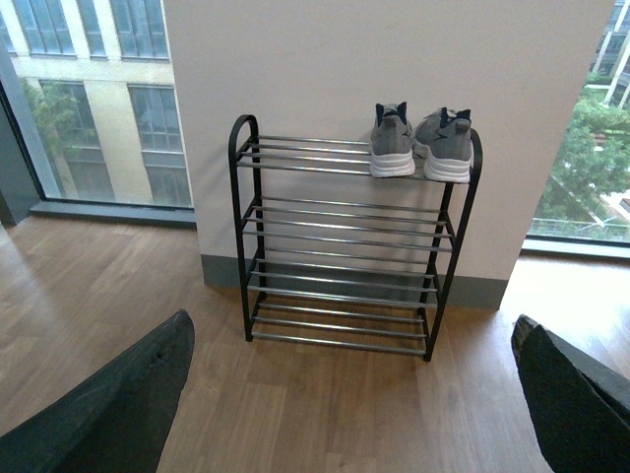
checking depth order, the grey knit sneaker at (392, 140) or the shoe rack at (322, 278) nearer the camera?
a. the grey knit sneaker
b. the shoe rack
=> a. the grey knit sneaker
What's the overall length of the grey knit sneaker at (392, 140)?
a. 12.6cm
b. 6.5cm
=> a. 12.6cm
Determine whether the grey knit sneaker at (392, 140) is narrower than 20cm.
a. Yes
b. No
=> a. Yes
